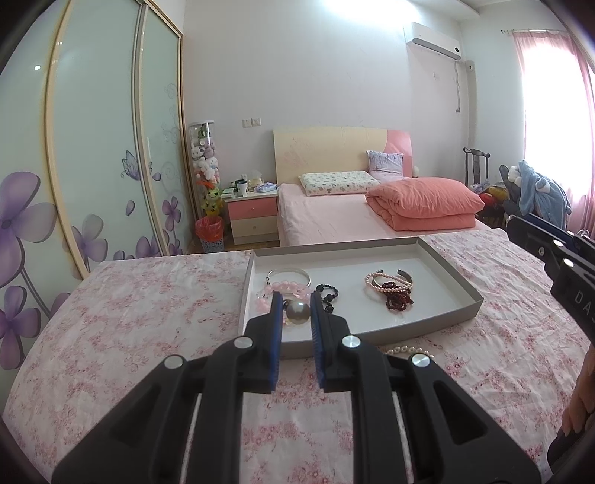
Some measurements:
> camera to the surface at (x=351, y=113) distance pls
2.01 m
> In terms of distance from the camera, does the surface at (x=364, y=129) exceed the surface at (x=294, y=433)? (Y/N)
Y
> the depth at the surface at (x=312, y=164)?
2.13 m
> Any idea how far the surface at (x=294, y=433) is from the surface at (x=285, y=185)?
2.07 m
> Depth comparison between the surface at (x=240, y=275) and the surface at (x=344, y=58): which is farther?
The surface at (x=344, y=58)
